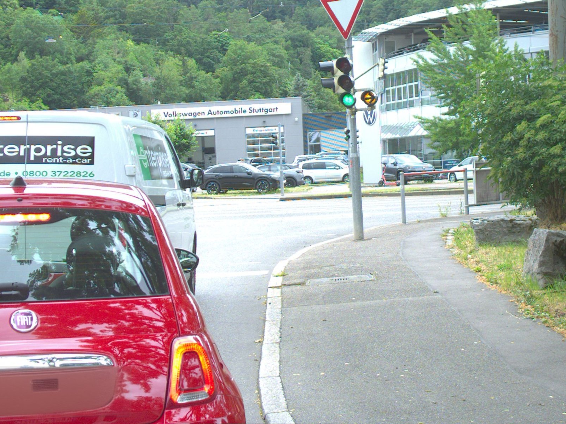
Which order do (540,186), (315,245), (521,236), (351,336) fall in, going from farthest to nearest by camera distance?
(315,245) → (540,186) → (521,236) → (351,336)

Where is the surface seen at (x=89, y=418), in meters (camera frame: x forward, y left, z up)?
(4.11, 0.66, -0.70)

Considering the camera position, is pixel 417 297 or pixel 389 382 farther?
pixel 417 297

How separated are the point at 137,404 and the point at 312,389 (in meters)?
3.88

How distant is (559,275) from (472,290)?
4.46 feet

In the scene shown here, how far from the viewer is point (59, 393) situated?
13.4 ft

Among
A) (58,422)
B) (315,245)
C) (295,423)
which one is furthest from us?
(315,245)

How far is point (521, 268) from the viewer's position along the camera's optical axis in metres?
13.2

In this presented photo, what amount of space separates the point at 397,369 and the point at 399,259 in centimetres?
732

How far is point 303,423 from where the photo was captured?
7.04 meters

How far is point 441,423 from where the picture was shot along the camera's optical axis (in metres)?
6.79

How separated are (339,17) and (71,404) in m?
16.3

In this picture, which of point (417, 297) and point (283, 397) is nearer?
point (283, 397)

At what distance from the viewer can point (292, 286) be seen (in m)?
13.7

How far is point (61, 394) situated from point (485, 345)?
5.60 metres

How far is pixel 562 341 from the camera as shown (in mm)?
9179

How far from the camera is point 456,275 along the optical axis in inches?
535

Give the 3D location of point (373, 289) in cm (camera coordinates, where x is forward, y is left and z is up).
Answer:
(1277, -95, -82)

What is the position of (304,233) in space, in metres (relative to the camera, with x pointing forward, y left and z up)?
(22.90, -0.40, -0.41)

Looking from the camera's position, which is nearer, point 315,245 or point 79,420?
point 79,420

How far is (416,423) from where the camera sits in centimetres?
681

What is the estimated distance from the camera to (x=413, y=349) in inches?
359

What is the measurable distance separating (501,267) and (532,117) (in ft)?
17.1
